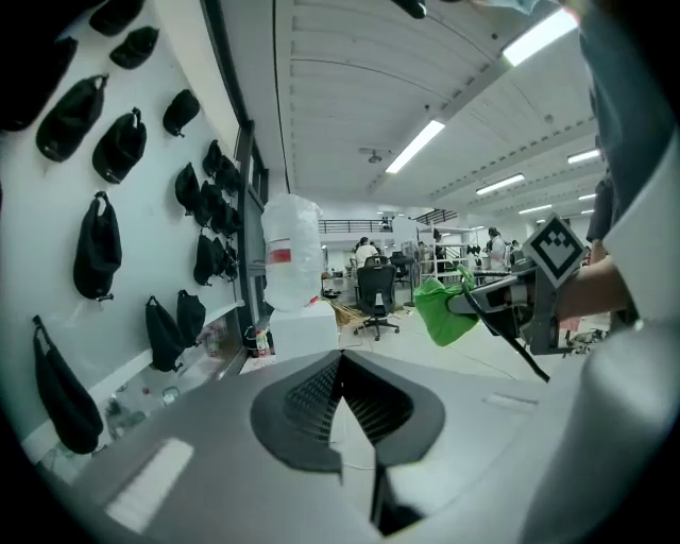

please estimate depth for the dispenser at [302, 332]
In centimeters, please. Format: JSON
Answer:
{"estimate_cm": 61.5}
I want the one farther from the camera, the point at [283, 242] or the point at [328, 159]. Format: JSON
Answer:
{"estimate": "point at [328, 159]"}
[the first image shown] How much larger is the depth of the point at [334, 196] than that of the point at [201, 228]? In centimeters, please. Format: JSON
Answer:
{"estimate_cm": 289.4}
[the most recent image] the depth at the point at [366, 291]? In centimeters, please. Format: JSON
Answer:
{"estimate_cm": 211.5}
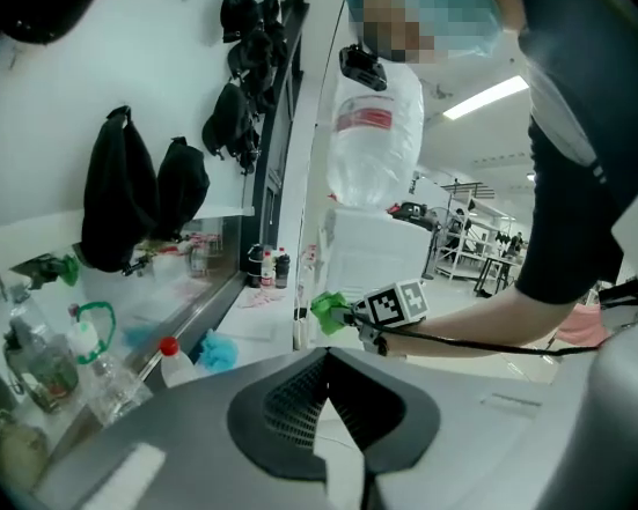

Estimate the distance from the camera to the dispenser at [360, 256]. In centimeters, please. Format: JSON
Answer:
{"estimate_cm": 40.4}
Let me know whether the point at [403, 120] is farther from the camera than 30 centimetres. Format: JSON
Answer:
{"estimate": true}
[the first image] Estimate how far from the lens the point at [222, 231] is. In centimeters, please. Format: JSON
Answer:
{"estimate_cm": 93.0}
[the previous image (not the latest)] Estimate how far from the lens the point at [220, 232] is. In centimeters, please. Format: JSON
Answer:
{"estimate_cm": 88.1}
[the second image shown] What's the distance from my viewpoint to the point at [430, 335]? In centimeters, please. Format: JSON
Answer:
{"estimate_cm": 21.1}
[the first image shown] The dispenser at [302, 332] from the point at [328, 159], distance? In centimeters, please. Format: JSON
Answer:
{"estimate_cm": 280.3}
